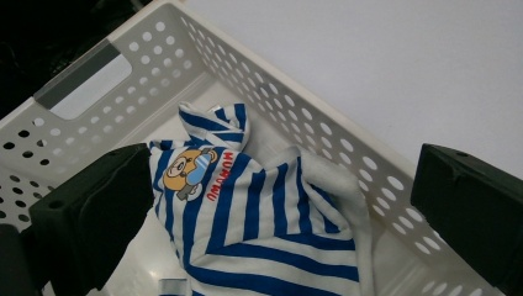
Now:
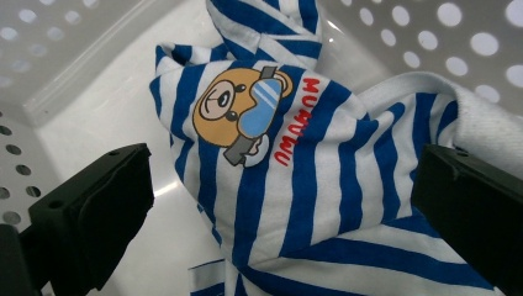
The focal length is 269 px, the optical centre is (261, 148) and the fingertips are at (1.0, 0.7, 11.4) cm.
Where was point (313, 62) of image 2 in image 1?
[237, 144]
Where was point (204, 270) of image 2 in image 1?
[170, 283]
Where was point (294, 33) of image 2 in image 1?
[226, 129]
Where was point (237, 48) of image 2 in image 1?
[196, 139]
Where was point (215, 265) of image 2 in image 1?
[179, 282]
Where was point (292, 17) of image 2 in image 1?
[232, 120]
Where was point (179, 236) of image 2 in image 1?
[156, 262]
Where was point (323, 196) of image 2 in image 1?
[233, 217]
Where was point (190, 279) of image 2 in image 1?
[159, 286]
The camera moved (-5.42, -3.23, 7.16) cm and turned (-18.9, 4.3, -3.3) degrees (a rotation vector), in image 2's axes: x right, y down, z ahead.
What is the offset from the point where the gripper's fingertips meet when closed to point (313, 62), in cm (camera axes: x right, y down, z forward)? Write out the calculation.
Match in image 1: (237, 144)
Lens distortion: small
Without the rotation = (237, 144) rotated by (18.9, -4.3, 3.3) degrees = (217, 49)
Shift in x = 217 - 313 = -96 px
Pixels from centre = 217 - 261 = -44 px
Depth = (focal length * move right - pixels from centre * move ahead) / shift = (269 * (-5.42) - (-44) * 7.16) / (-96) = (-1457.98 - (-315.04)) / (-96) = -1142.94 / (-96) = 11.9 cm
Right of the camera = (x - centre x) * depth / focal length = (313 - 261) * 11.9 / 269 = 2.3 cm
Down from the camera = (y - centre y) * depth / focal length = (62 - 148) * 11.9 / 269 = -3.8 cm
From the fingertips = (right, down, depth) - fingertips = (2.3, -3.8, 11.9) - (1.0, 0.7, 11.4) = (1.3, -4.5, 0.5) cm
Between the fingers? no
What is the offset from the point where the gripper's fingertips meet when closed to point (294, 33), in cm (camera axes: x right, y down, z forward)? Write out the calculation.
Match in image 1: (226, 129)
Lens distortion: small
Without the rotation = (226, 129) rotated by (18.9, -4.3, 3.3) degrees = (205, 30)
Shift in x = 205 - 294 = -89 px
Pixels from centre = 205 - 261 = -56 px
Depth = (focal length * move right - pixels from centre * move ahead) / shift = (269 * (-5.42) - (-56) * 7.16) / (-89) = (-1457.98 - (-400.96)) / (-89) = -1057.02 / (-89) = 11.9 cm
Right of the camera = (x - centre x) * depth / focal length = (294 - 261) * 11.9 / 269 = 1.5 cm
Down from the camera = (y - centre y) * depth / focal length = (33 - 148) * 11.9 / 269 = -5.1 cm
From the fingertips = (right, down, depth) - fingertips = (1.5, -5.1, 11.9) - (1.0, 0.7, 11.4) = (0.5, -5.8, 0.5) cm
Between the fingers? no
